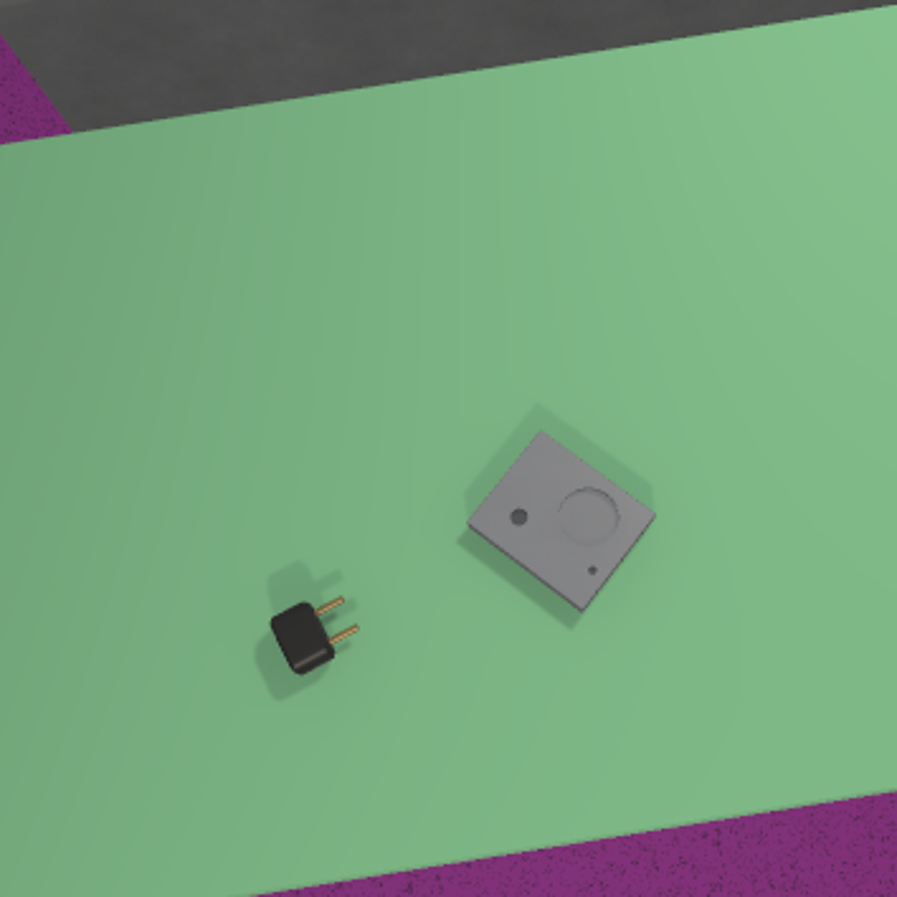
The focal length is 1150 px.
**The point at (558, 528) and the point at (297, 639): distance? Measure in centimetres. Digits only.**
16.4

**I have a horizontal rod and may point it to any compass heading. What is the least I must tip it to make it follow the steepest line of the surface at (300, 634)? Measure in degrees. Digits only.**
1

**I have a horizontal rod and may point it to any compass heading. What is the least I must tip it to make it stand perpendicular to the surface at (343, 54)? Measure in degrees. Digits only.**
0

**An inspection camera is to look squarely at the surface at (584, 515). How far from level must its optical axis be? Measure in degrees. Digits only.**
90

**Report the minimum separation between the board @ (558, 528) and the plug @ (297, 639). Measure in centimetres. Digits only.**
8.5

